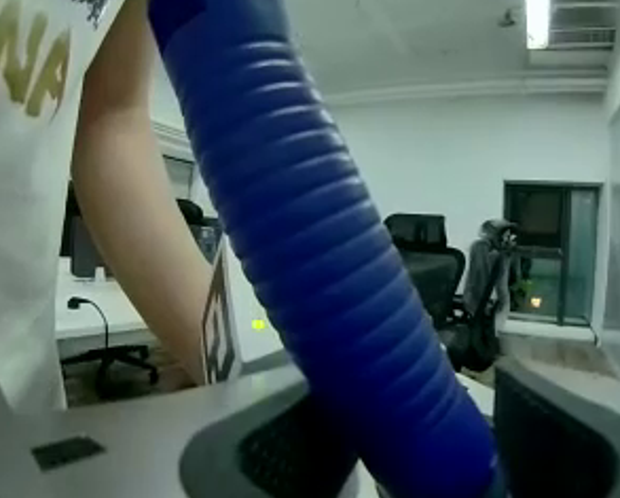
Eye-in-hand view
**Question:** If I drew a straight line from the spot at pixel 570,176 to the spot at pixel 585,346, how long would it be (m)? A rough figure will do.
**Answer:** 2.1 metres.

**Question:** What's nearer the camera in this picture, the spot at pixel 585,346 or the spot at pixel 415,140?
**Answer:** The spot at pixel 585,346.

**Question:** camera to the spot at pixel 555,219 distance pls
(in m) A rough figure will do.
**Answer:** 3.2 metres.

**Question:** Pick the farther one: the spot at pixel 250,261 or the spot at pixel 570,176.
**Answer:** The spot at pixel 570,176.

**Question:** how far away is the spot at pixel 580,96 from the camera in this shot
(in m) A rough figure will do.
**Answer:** 2.7 metres.

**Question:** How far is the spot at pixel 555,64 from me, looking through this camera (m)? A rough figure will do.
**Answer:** 2.6 metres.

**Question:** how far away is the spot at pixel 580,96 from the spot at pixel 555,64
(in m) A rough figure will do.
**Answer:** 0.6 metres.

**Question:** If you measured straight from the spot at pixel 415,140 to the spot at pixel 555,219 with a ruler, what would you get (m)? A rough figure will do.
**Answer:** 2.2 metres.

